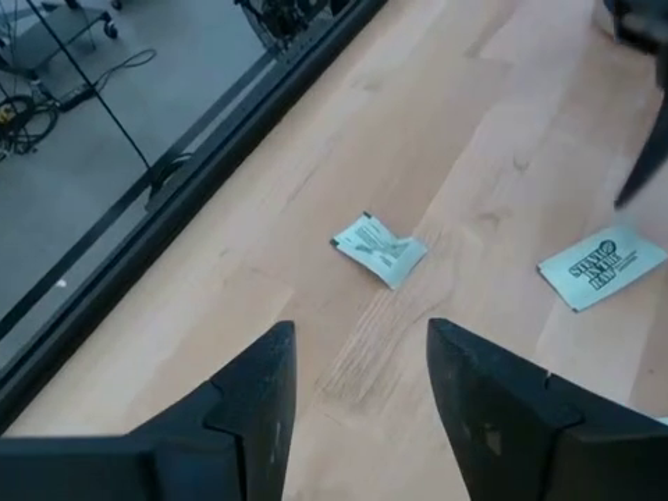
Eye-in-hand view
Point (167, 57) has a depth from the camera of 223.7 centimeters.
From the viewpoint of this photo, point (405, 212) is 31.5 centimeters away.
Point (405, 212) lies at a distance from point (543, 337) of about 11.8 centimeters.
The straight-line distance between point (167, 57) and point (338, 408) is 240.5 centimeters.
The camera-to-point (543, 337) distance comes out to 24.9 centimeters.
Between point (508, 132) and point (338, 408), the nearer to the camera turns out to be point (338, 408).
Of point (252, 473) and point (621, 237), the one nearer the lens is point (252, 473).
